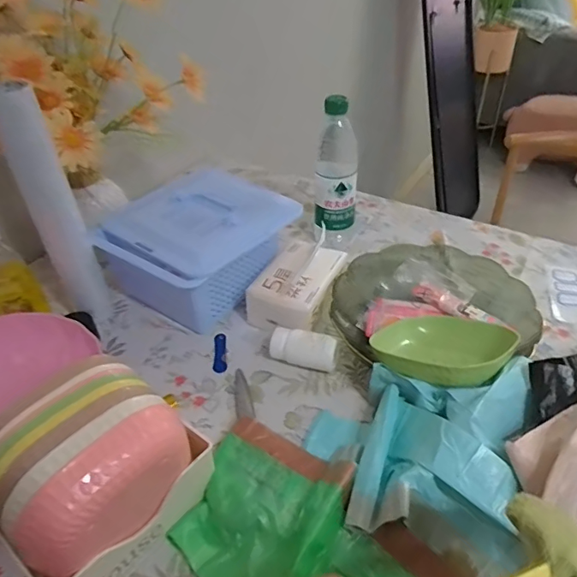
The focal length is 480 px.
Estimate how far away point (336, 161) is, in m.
0.666
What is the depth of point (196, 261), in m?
0.610
